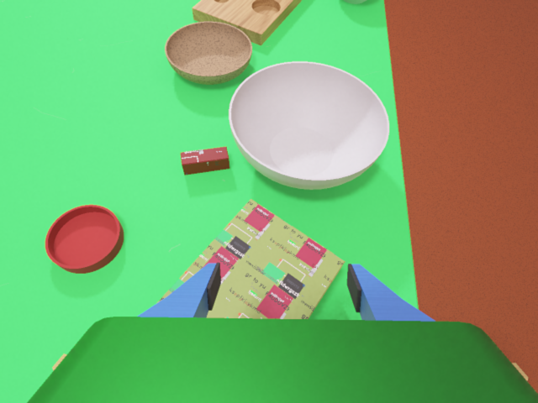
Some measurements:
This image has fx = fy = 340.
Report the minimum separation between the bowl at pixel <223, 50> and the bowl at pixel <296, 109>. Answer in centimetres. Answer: 6 cm
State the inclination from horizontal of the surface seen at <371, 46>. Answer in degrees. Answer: 0 degrees
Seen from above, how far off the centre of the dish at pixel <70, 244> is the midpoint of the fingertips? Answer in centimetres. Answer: 20 cm
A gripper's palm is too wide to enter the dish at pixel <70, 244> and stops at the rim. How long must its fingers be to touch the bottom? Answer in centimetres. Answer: 1 cm
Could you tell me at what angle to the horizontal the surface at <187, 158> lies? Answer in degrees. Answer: 0 degrees
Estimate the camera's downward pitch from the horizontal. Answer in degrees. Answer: 59 degrees
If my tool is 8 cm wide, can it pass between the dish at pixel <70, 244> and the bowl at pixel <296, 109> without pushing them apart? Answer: yep
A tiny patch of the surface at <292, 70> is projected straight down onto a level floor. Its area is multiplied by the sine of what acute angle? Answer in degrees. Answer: 10 degrees
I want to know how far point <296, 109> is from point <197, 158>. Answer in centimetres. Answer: 14 cm
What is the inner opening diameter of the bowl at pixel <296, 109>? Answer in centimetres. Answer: 17 cm
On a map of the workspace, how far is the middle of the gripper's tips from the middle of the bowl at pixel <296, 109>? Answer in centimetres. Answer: 22 cm
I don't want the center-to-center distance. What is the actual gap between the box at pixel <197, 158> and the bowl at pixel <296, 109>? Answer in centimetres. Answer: 2 cm
